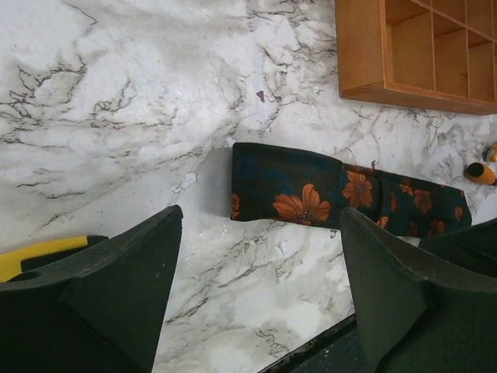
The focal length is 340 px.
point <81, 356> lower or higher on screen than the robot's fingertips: lower
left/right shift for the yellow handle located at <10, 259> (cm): left 12
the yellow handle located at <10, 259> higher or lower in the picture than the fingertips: lower
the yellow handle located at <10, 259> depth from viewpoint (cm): 15
